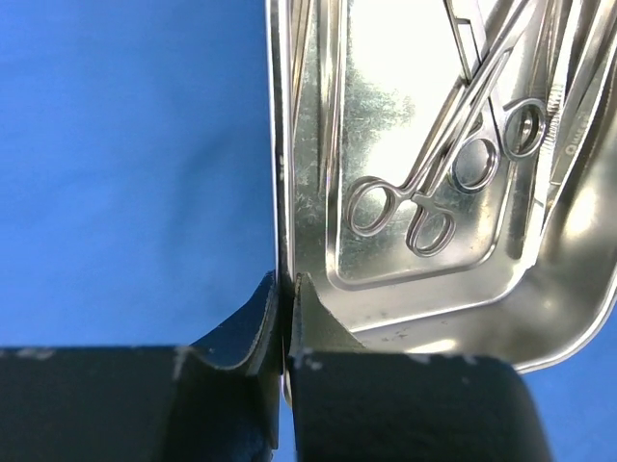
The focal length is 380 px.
(1) Quick one: depth of the spot at pixel (479, 303), in inches? Roughly is fine. Say it as you would aloud.
Solution: Nine inches
(2) Camera distance of the spot at pixel (370, 97), in inches? Roughly is fine. Say it as you would aloud.
Solution: Seven inches
(3) How far does the spot at pixel (99, 48) lie from the point of view of this shot, in inches? Roughly is fine. Say it as you would aloud.
Solution: Seven inches
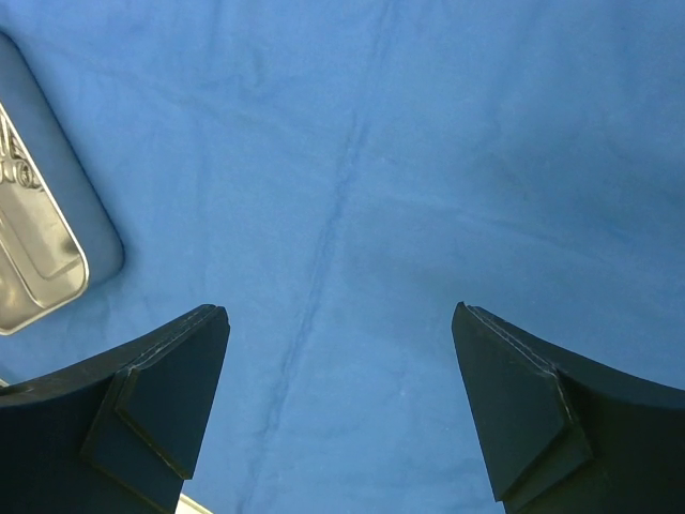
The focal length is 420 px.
(4) Quick one: depth of the tray seen at (31, 268), in inches? Roughly is fine. Say it as you would aloud.
Solution: Sixteen inches
(5) Camera distance of the spot at pixel (542, 117), in inches? Roughly is fine. Say it as you would aloud.
Solution: Nine inches
(6) How far does the spot at pixel (473, 481) lie from the point of view of this shot, in inches? Roughly is fine. Say it as you would aloud.
Solution: Twelve inches
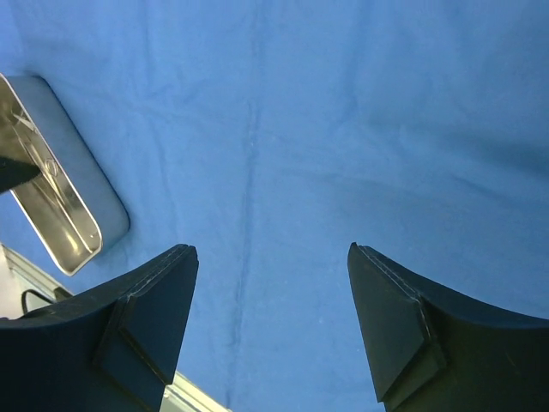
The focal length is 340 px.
(7) Quick one: depth of the cloth seen at (343, 128), in inches? Roughly is fine. Say it as you would aloud.
Solution: Nine inches
(8) Camera distance of the tray seen at (61, 214), in inches? Roughly is fine. Say it as you would aloud.
Solution: Nineteen inches
(9) How far does the spot at pixel (432, 122) lie from the point of view of this shot, in inches? Roughly is fine. Say it as you would aloud.
Solution: Eight inches
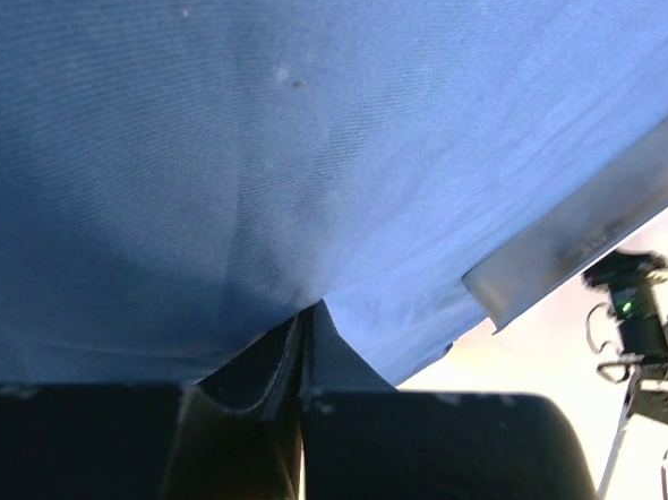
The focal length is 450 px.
(10) Quick one: depth of the worktop seen at (565, 243), in inches? Roughly is fine. Say it as you would aloud.
Solution: Ten inches
(11) Camera distance of the spot at pixel (276, 244), in inches? Roughly is fine. Say it as you would aloud.
Solution: Four inches
(12) How far does the spot at pixel (129, 251) lie from the point of view of this shot, in inches? Roughly is fine. Say it as you would aloud.
Solution: Three inches
